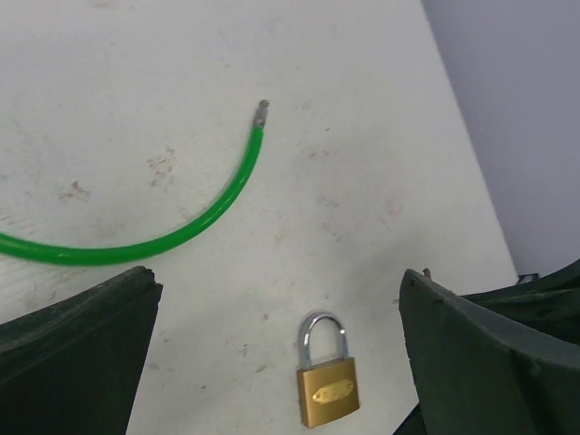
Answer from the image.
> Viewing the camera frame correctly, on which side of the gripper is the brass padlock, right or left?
Right.
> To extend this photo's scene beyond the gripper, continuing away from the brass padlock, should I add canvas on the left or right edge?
Left.
